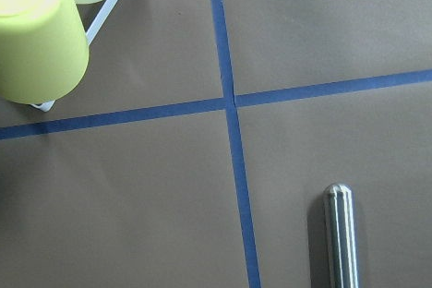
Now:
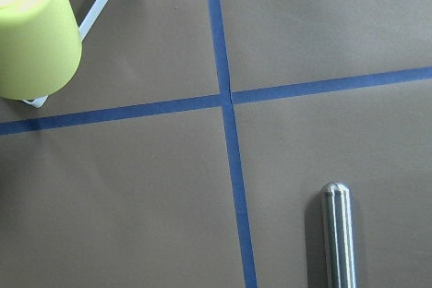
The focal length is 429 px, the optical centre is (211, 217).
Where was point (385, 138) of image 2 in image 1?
[387, 140]
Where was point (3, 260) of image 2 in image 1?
[11, 261]
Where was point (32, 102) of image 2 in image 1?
[40, 106]
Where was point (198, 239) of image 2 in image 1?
[202, 240]
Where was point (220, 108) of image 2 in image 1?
[224, 111]
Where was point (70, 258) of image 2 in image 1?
[77, 258]
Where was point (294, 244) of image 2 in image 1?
[297, 244]
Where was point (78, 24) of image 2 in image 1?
[86, 29]
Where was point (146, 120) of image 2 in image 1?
[151, 123]
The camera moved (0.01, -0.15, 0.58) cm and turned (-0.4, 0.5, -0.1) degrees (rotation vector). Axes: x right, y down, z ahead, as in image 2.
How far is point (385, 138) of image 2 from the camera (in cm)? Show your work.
Same point in image 1: (387, 140)
Lens distortion: small
With the camera's turn undone = (387, 140) rotated by (0.4, -0.5, 0.1) degrees = (383, 137)
Shift in x = 383 - 385 = -2 px, too small to triangulate
Depth ≈ 35.4 cm
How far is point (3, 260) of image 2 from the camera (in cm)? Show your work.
Same point in image 1: (11, 261)
Lens distortion: small
With the camera's turn undone = (11, 261) rotated by (0.4, -0.5, 0.1) degrees = (6, 258)
Shift in x = 6 - 3 = 3 px, too small to triangulate
Depth ≈ 35.2 cm
